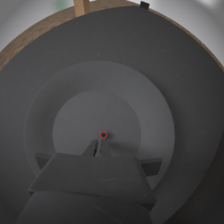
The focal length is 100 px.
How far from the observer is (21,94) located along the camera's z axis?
16.3 cm

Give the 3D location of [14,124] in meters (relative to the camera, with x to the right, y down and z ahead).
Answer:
(-0.208, 0.027, 0.144)

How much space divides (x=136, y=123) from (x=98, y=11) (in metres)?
0.48

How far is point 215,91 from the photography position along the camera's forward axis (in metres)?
0.20

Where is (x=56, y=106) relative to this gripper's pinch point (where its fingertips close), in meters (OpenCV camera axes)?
(-0.076, -0.050, 0.015)

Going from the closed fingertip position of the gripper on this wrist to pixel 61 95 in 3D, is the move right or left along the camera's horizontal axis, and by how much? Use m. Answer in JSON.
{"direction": "left", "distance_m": 0.069}

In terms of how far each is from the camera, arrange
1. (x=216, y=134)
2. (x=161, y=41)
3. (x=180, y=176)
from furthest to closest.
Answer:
1. (x=161, y=41)
2. (x=216, y=134)
3. (x=180, y=176)

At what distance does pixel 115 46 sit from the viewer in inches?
8.14

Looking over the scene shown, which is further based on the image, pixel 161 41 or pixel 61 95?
pixel 161 41

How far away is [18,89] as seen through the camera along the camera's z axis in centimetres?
16.6

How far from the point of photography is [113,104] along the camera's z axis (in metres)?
0.16

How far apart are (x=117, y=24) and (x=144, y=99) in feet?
0.91

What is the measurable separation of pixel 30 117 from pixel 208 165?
15.21 inches

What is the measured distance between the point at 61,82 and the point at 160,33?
35.1 centimetres

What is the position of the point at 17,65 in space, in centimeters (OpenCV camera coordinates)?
(-28.2, -14.2, 18.8)

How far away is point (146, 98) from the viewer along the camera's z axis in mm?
158

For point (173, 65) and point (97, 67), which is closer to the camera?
point (97, 67)

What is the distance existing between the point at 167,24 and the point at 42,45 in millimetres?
508

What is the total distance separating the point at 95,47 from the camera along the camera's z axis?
204 millimetres

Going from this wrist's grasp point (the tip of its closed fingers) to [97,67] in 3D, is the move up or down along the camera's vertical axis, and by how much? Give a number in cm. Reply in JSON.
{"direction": "up", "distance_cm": 11.9}

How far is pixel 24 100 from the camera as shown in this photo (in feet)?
0.52

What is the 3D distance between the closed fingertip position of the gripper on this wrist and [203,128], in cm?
22.5

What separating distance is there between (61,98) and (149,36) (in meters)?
0.30

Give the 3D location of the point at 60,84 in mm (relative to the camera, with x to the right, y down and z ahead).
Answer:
(-89, -47, 156)

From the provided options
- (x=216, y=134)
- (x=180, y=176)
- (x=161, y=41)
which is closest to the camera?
(x=180, y=176)

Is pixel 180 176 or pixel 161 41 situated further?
pixel 161 41

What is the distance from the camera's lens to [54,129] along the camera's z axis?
0.14 meters
